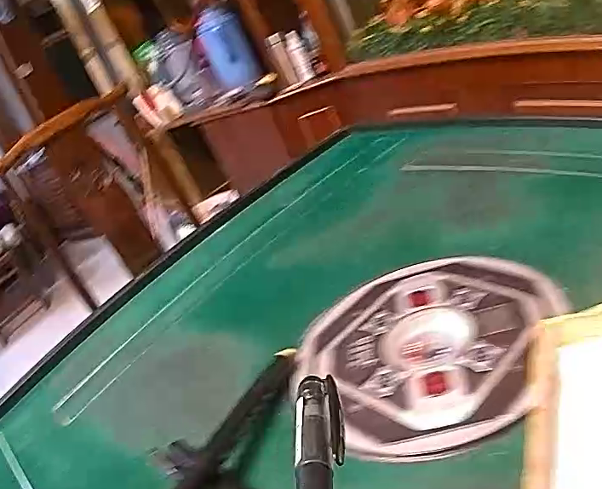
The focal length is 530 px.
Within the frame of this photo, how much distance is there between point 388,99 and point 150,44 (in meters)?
1.11

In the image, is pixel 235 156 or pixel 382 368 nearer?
pixel 382 368

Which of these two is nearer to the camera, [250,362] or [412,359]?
[412,359]

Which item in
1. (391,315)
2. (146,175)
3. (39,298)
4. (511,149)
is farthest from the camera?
(39,298)

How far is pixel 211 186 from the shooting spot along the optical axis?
226.2 centimetres

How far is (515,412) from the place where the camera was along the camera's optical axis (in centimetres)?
25.5

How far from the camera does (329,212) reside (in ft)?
1.91

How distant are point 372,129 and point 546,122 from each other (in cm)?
28.2

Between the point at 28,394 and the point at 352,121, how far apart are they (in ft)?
4.39

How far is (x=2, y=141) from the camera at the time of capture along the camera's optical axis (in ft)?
13.68

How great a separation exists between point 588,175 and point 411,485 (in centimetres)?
36.5

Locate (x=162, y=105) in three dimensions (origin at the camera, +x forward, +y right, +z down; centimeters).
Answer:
(208.2, -56.5, -59.8)

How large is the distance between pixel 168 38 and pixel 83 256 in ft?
7.02

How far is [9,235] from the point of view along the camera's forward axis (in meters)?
2.99

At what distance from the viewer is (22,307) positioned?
10.450ft

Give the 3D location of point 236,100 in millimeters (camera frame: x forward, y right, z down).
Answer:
(1758, -219, -502)

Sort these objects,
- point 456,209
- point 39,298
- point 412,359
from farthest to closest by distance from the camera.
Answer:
point 39,298 → point 456,209 → point 412,359

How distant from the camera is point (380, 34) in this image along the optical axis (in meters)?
1.48

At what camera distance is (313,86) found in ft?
5.22

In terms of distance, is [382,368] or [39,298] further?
[39,298]

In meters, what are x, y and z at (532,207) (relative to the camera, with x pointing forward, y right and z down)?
(0.437, 0.204, -0.041)

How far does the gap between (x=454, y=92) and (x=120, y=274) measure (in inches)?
85.81

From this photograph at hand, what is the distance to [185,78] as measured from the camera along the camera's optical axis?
1.92 metres
